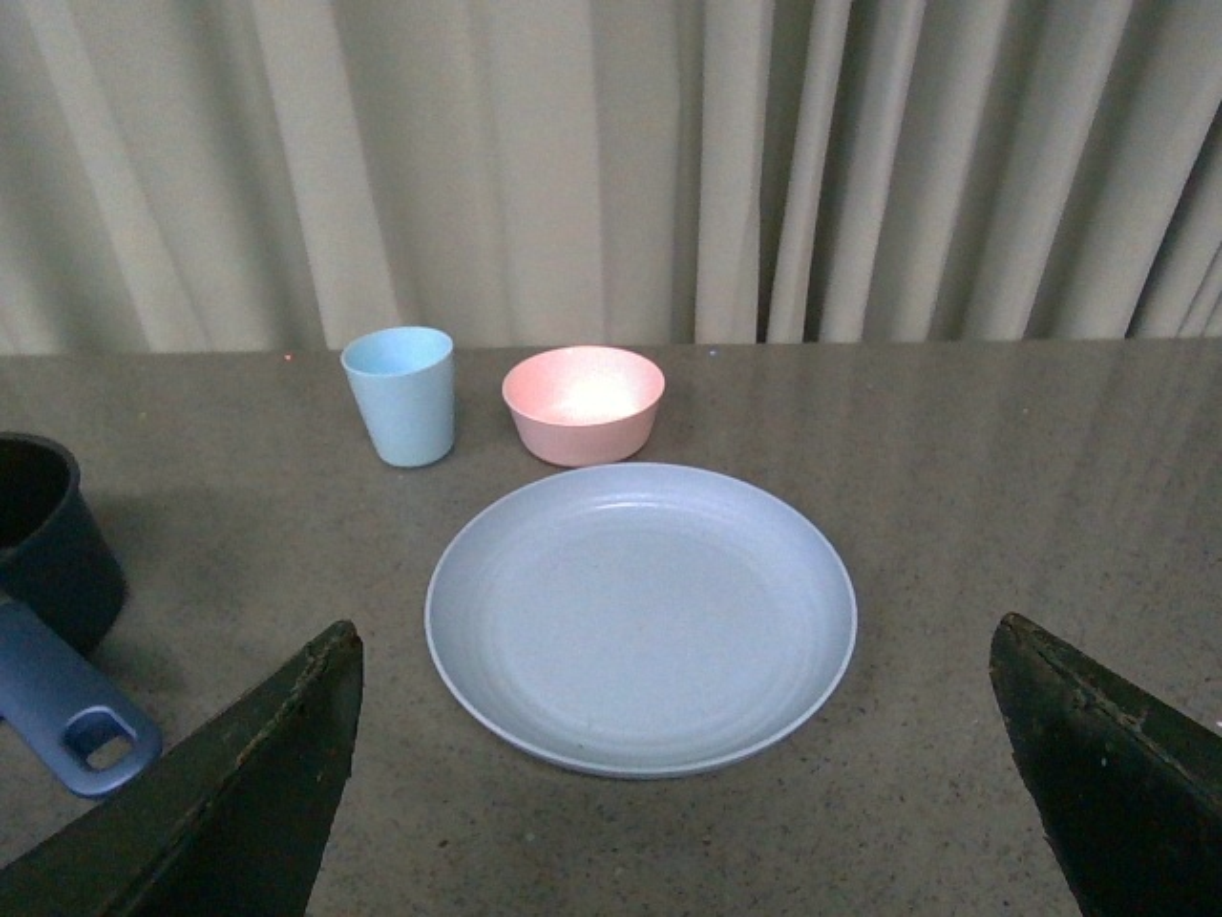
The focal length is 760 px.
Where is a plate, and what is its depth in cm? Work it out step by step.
Position in the image: (640, 616)
Opposite edges: (424, 620), (858, 620)
Span in the image = 858 - 424 = 434 px
Physical span ≈ 22.0 cm
Depth = focal length × physical span / span in the image = 760 × 22.0 / 434 = 38.5 cm
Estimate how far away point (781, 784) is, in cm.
33.8
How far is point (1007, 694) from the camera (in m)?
0.10
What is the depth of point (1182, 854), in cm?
7.0
